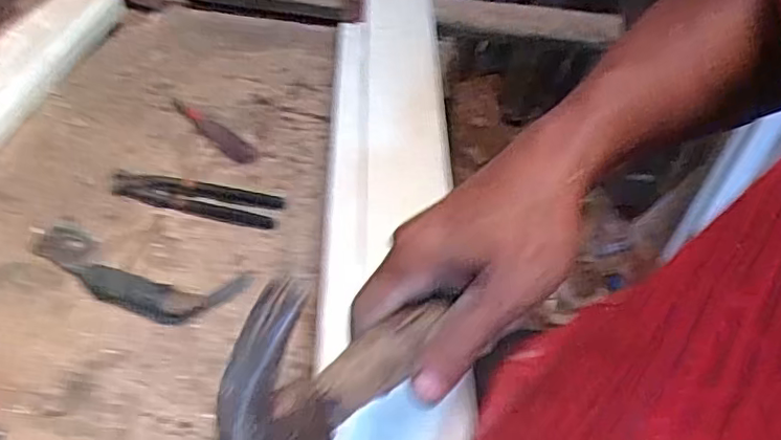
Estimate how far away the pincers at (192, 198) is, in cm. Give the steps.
Edges: (112, 175), (283, 209)
Physical size ≈ 21.2 cm
Size in the image = sqrt((283 - 112)^2 + (209 - 175)^2) = 174 px
Focal length ≈ 630 px
Distance from the camera = focal length * physical size / size in the image = 630 * 21.2 / 174 = 76.8 cm
